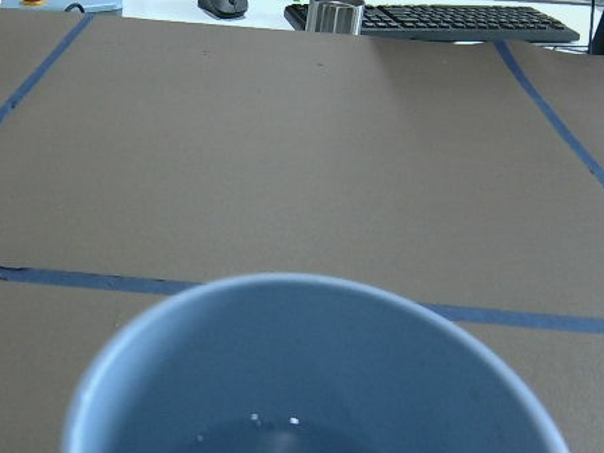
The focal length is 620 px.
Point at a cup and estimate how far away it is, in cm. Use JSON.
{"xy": [275, 414], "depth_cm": 14.5}
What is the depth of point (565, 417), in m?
0.24
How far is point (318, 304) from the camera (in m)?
0.13
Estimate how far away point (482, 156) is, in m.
0.42
